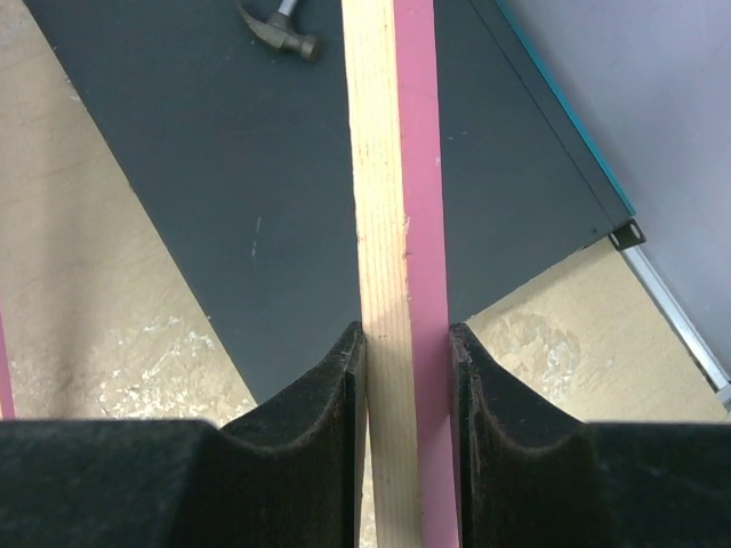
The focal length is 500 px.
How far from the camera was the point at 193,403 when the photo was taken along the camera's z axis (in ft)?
1.21

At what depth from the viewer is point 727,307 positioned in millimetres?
333

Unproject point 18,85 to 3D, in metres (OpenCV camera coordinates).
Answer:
(-0.259, -0.142, 0.398)

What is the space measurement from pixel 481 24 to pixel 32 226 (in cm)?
35.9

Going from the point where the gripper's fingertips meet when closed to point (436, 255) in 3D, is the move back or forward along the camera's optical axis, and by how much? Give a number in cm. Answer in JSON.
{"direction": "back", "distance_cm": 2.3}

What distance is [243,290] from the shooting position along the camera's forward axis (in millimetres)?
335

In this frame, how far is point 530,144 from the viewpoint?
34.0cm

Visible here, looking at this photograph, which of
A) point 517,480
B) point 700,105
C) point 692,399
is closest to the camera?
point 517,480

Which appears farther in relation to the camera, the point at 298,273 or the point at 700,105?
the point at 298,273

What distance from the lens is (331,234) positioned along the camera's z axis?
33.7cm

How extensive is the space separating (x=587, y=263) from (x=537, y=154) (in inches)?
3.88

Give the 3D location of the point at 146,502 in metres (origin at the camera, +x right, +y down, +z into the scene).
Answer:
(-0.014, 0.015, 0.033)

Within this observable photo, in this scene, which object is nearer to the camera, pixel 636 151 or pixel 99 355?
pixel 636 151

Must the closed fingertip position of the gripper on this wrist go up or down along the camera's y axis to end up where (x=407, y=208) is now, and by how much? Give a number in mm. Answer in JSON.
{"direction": "up", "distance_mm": 34}

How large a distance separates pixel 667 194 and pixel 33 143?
46.2 cm

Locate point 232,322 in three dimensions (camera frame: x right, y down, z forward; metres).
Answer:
(-0.086, 0.032, 0.333)

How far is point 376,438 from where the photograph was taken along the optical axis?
0.13 metres

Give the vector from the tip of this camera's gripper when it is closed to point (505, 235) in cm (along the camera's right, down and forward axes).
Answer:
(8.3, -4.4, 18.5)

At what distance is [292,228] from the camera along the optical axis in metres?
0.34

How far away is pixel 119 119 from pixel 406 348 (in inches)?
12.25

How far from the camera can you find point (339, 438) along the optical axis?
81mm

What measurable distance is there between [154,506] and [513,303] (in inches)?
14.26

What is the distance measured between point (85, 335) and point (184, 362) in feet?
0.24

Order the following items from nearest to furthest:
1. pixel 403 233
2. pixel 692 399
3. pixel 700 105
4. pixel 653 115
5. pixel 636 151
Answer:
1. pixel 403 233
2. pixel 700 105
3. pixel 653 115
4. pixel 636 151
5. pixel 692 399

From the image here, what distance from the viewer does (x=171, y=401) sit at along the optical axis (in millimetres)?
371

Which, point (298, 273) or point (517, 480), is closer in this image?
point (517, 480)

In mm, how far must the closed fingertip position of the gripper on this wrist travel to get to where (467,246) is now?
197
